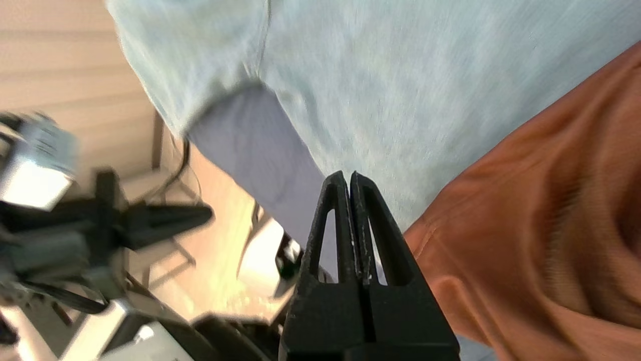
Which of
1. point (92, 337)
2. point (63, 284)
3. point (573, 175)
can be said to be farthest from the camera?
point (92, 337)

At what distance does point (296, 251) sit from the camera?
971 mm

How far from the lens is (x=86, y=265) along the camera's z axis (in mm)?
247

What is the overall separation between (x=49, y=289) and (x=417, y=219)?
295mm

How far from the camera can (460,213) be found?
21.5 cm

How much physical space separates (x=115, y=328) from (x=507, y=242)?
48.1 cm

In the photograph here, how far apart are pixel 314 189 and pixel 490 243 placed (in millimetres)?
148

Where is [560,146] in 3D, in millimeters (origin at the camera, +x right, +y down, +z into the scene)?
(133, -20, 178)

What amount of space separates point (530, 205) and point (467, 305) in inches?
3.09

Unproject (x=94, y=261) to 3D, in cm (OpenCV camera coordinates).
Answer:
(-17.7, 6.2, 24.8)

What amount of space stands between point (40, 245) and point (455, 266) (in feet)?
0.999

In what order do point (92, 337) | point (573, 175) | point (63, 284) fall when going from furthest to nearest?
point (92, 337), point (63, 284), point (573, 175)

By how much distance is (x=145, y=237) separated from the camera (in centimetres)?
27.1

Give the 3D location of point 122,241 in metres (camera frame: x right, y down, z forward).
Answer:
(-0.168, 0.051, 0.270)

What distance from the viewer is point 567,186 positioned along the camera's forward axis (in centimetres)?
18.1

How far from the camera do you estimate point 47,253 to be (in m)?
0.242

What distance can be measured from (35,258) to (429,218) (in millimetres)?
294

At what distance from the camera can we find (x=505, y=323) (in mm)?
204

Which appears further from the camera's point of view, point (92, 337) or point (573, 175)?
point (92, 337)

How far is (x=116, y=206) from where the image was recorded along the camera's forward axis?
0.268m

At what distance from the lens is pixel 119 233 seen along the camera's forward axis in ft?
0.873

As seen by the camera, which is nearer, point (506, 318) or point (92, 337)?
point (506, 318)
